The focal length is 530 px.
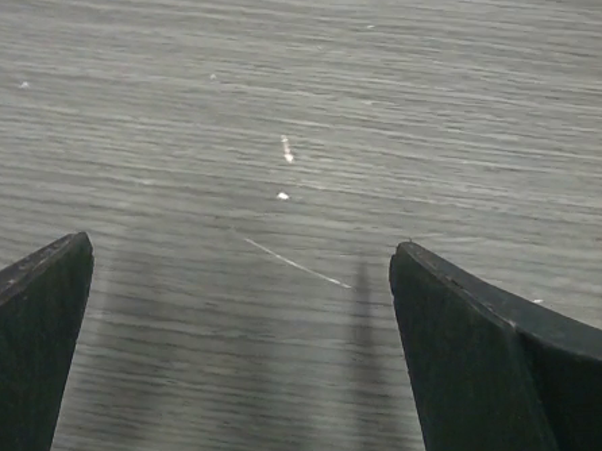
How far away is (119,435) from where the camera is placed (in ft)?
0.488

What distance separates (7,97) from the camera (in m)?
0.180

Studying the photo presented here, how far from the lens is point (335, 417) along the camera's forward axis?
15.6 centimetres

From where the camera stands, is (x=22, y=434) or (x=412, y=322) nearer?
(x=22, y=434)

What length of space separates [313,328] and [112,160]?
88 mm

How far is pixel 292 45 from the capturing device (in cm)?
19.8

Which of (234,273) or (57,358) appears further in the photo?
(234,273)

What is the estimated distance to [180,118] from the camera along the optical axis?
0.602ft

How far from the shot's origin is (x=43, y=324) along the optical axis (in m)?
0.112

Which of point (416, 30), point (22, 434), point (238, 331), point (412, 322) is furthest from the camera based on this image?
point (416, 30)

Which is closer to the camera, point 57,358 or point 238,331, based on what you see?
point 57,358

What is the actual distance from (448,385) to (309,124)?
0.104 metres

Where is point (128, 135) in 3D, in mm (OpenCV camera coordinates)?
(-61, -32, 179)

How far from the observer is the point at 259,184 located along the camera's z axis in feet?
0.584

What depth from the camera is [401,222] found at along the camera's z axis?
0.178 m

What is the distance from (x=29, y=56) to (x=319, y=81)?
0.362ft

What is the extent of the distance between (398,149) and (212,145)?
65 millimetres

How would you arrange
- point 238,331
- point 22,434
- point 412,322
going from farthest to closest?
point 238,331
point 412,322
point 22,434

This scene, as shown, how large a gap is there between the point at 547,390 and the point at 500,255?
10.3cm

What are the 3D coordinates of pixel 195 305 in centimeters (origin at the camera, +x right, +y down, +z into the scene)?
(-3.3, 2.5, 16.3)

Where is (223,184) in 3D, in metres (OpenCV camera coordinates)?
(-0.026, -0.014, 0.177)

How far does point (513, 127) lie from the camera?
0.195 metres

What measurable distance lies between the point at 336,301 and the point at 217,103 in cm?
8.1
